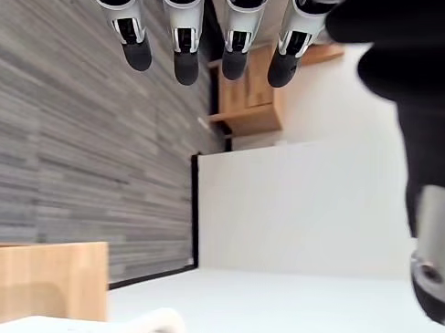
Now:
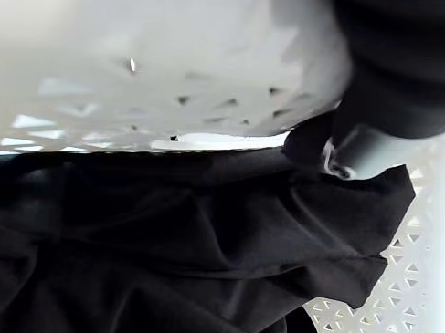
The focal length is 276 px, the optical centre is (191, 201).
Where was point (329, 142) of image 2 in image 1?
moved
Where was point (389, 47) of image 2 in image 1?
on the gripper
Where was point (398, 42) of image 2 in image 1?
on the gripper
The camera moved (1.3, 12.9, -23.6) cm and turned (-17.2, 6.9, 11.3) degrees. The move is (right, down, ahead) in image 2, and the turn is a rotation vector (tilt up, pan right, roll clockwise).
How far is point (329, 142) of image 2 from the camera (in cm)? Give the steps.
Same point in image 1: it moved, so can't triangulate
Estimated depth: about 5.5 cm
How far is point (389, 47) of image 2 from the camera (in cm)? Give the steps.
Same point in image 1: it moves with the camera, so can't triangulate
Estimated depth: about 2.6 cm
